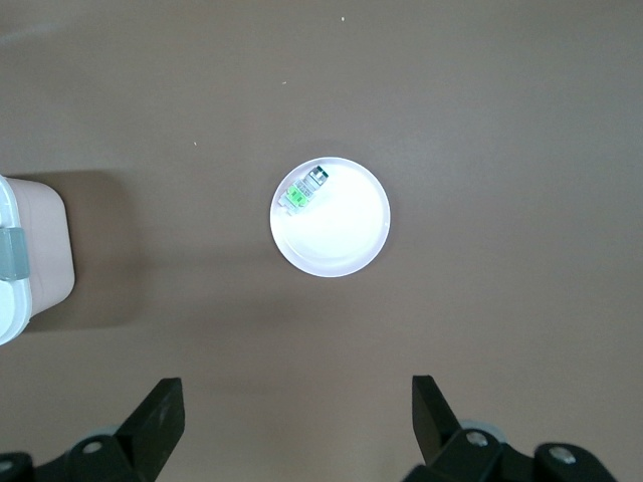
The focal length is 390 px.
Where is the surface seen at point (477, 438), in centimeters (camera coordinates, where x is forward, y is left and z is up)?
(10.3, -4.1, -5.2)

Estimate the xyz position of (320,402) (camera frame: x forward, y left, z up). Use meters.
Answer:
(0.650, 0.005, -0.268)

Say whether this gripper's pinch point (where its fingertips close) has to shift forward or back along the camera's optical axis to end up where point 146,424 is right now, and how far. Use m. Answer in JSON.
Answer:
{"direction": "back", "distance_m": 0.046}

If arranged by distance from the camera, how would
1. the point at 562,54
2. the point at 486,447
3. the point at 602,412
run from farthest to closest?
the point at 602,412 > the point at 562,54 > the point at 486,447

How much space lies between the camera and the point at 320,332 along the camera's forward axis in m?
0.636

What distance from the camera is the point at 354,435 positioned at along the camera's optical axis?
2.149 feet

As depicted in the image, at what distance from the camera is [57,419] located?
66.4 cm

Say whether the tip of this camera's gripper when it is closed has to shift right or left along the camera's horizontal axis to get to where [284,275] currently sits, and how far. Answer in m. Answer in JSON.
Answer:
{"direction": "left", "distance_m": 0.052}

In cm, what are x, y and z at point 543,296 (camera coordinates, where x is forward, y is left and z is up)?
(62.1, -35.2, -8.7)

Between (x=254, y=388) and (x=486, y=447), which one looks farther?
(x=254, y=388)

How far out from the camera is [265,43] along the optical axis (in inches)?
23.11

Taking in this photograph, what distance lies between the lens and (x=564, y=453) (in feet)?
0.310

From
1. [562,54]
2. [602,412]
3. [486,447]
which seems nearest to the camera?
[486,447]

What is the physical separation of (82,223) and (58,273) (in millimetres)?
91

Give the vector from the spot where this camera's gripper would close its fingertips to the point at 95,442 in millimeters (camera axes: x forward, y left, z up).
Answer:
(-59, 51, 5)

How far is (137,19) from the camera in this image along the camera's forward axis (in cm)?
58.7

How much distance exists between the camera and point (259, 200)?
2.014 ft

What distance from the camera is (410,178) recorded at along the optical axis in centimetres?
60.5

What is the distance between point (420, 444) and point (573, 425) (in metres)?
0.676

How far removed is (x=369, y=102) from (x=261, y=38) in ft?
0.622

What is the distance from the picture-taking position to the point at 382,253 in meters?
0.619

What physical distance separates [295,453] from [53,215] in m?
0.545

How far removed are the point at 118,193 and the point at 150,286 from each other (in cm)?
15.8

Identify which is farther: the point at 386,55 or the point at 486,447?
the point at 386,55

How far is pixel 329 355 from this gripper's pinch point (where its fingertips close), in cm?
49.3

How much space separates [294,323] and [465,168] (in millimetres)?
366
